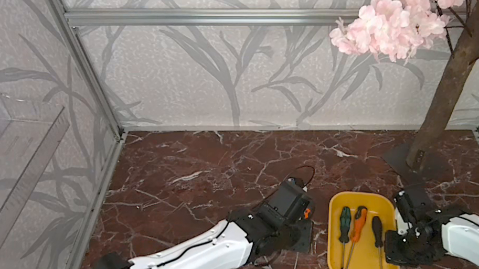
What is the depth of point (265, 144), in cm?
119.5
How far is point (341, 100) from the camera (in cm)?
119.8
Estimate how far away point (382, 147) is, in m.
1.187
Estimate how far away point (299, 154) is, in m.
1.167
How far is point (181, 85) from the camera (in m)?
1.144
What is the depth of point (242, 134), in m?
1.223
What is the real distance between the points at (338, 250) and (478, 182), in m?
0.472
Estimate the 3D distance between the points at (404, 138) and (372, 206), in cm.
30.6
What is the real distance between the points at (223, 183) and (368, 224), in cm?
41.4
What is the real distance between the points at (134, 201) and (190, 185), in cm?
15.5
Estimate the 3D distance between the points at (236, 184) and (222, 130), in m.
0.216
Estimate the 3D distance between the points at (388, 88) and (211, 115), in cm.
55.8
